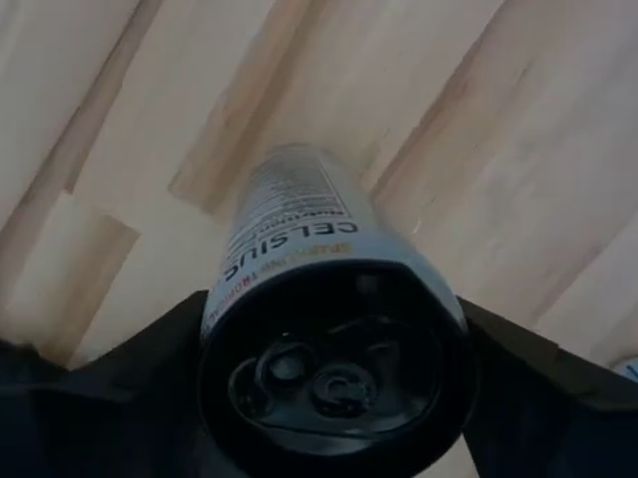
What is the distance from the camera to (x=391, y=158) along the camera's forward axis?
234mm

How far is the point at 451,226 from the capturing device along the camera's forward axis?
0.250m

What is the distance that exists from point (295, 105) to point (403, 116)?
57 mm

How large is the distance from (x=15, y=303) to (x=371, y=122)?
0.221 m

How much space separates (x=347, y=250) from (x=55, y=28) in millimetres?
199

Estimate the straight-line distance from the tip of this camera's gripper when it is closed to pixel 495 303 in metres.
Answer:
0.190

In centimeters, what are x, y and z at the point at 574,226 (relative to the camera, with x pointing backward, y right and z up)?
(-25.9, 14.9, 0.7)

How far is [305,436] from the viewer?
0.087m

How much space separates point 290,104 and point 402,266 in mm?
159

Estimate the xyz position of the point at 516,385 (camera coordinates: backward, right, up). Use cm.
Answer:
(-7.5, 3.4, -2.5)

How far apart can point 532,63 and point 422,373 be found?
20.5 centimetres

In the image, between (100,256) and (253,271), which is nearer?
(253,271)

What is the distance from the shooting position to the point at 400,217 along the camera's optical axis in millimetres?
245

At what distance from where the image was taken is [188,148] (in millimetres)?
219

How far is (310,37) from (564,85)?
0.448 feet

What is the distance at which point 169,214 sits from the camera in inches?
8.98

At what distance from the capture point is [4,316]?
234mm

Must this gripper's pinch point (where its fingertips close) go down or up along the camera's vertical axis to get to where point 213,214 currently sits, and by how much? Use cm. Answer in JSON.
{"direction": "up", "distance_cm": 3.3}

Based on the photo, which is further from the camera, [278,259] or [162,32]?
[162,32]

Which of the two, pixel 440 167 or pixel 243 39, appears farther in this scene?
pixel 440 167

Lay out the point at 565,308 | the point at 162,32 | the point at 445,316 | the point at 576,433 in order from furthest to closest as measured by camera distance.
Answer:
1. the point at 565,308
2. the point at 162,32
3. the point at 445,316
4. the point at 576,433

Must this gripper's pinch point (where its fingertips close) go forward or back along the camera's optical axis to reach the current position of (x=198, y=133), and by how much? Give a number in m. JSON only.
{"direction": "forward", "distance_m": 0.108}

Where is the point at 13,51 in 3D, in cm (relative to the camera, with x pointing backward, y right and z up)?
(-19.6, -14.5, 9.0)

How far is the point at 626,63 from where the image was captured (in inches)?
9.21

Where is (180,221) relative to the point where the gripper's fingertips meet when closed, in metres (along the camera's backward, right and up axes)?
(-0.120, -0.079, 0.030)

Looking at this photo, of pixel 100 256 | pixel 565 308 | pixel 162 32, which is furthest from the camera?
pixel 565 308

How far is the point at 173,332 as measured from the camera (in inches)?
3.08
